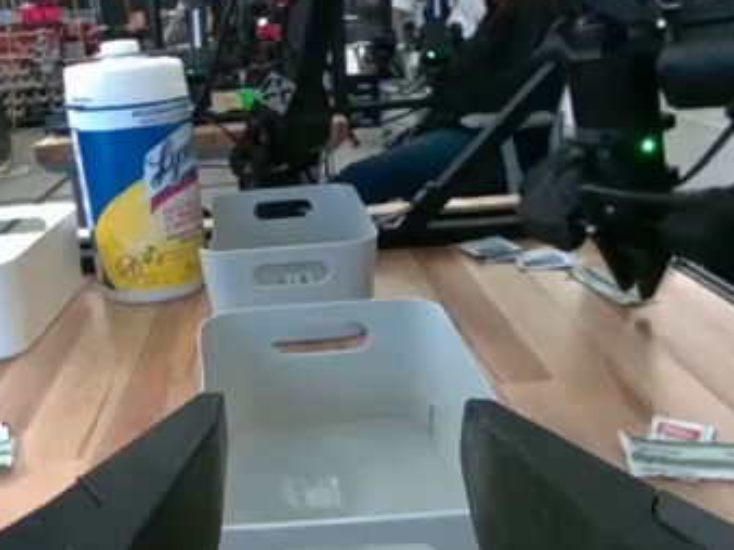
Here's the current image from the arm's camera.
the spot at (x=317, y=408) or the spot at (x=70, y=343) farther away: spot at (x=70, y=343)
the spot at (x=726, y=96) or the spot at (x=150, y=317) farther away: spot at (x=150, y=317)
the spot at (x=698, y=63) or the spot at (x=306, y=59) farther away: spot at (x=306, y=59)
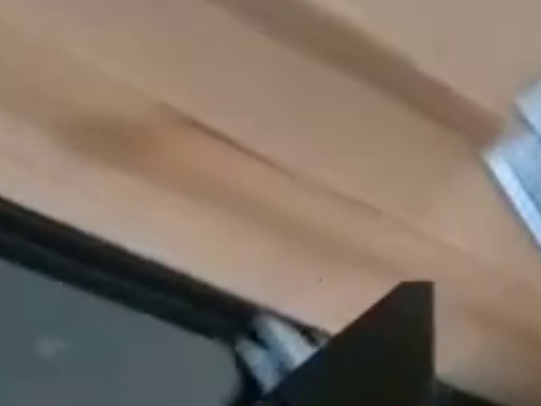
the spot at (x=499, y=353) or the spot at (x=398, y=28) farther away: spot at (x=499, y=353)
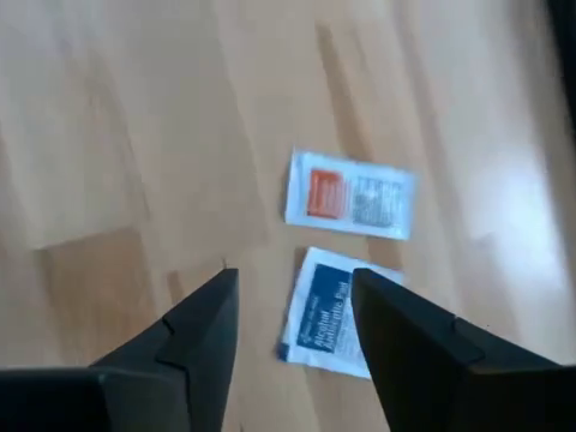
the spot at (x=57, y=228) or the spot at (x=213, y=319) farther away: spot at (x=57, y=228)
